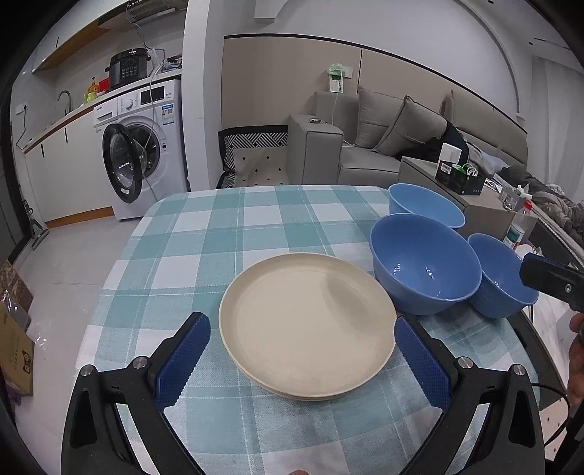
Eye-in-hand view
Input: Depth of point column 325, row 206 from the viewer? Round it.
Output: 51 centimeters
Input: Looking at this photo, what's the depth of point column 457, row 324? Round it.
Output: 27 centimeters
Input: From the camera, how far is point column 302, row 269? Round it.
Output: 32 centimeters
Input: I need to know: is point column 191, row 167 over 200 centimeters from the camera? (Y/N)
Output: N
